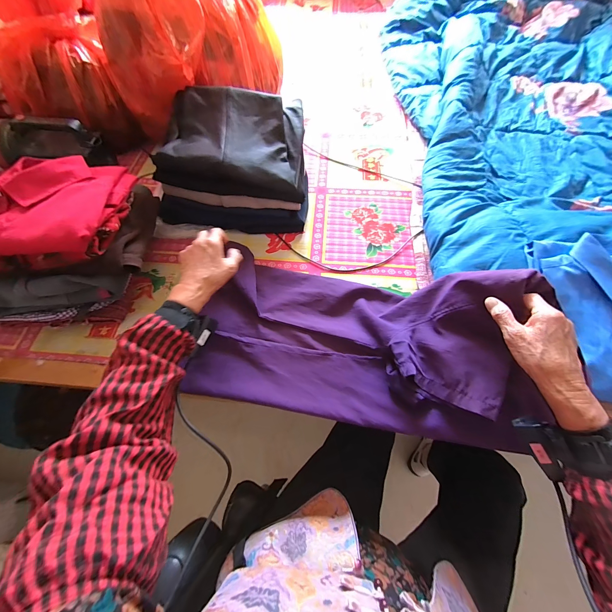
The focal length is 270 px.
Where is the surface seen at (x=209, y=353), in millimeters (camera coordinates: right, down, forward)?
(-166, 82, 471)

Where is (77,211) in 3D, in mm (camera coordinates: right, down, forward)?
(-335, -139, 402)

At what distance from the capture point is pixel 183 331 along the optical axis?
0.374 meters

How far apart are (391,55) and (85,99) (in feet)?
3.240

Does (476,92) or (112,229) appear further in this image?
(476,92)

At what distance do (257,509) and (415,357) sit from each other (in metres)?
0.444

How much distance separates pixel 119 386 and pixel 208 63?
0.681 metres

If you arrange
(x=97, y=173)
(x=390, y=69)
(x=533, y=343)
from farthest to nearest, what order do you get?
(x=390, y=69) → (x=97, y=173) → (x=533, y=343)

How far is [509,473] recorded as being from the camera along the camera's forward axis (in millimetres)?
565

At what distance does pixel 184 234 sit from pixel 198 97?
0.914 feet

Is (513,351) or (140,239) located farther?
(140,239)

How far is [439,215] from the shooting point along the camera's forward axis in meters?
0.562

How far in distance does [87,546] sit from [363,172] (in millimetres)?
824

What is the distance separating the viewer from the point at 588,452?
0.949ft

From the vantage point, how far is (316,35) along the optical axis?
1.140 metres

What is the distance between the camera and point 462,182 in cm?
62.9

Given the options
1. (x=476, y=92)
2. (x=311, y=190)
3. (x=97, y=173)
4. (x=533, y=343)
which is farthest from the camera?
(x=476, y=92)

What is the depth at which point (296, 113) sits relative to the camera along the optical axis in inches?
24.74

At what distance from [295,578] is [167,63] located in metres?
0.843

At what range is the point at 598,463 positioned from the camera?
0.283 metres

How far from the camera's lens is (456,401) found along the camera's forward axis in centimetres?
41.8

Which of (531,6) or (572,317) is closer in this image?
(572,317)

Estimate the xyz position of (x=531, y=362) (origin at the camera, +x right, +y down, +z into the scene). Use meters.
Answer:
(0.268, 0.066, 0.325)
